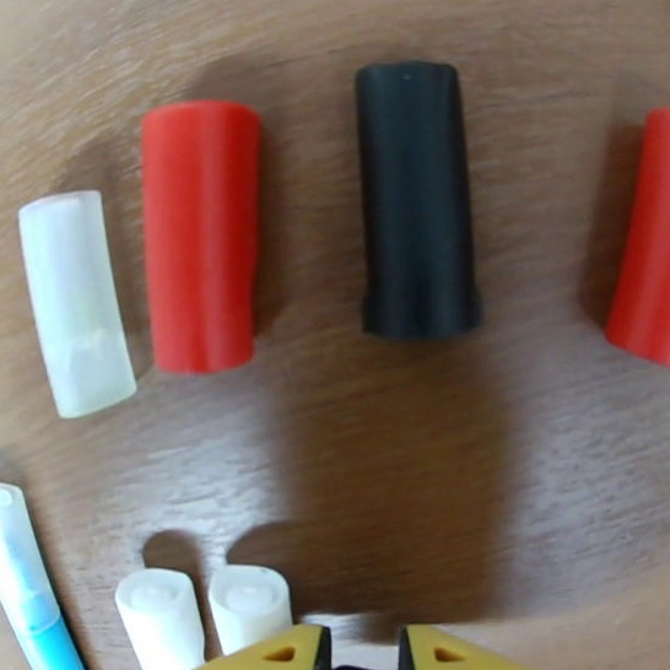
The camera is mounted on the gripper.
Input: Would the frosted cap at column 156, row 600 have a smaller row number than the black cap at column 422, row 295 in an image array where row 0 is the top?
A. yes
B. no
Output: B
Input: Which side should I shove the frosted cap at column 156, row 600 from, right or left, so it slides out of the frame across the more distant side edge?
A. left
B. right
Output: A
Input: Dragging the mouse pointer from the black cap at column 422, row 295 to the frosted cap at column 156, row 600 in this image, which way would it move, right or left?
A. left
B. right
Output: A
